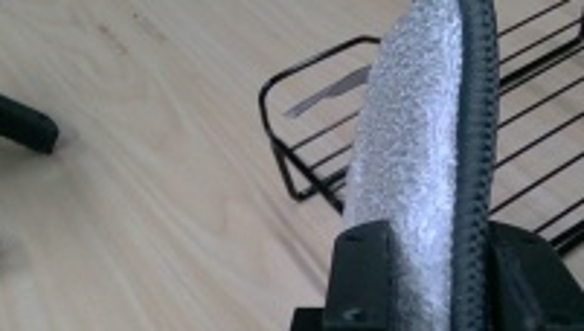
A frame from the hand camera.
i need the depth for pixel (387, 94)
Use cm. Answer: About 13.4 centimeters from the camera.
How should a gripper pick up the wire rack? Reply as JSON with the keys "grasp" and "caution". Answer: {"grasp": "close the jaws around a sturdy part of the outer frame", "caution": "avoid bending the thin wires and keep it level so nothing on it slides off"}
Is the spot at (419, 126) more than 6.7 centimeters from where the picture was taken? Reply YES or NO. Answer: YES
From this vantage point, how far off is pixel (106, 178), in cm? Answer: Estimated at 35.7 centimeters.
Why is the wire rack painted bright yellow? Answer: The wire rack isn't yellow; it's black.
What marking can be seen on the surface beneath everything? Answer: It has a pale wood-grain pattern with fine streaks.
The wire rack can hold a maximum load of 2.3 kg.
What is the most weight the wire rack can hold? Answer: 2.3 kg
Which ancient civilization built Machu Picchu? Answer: The Inca
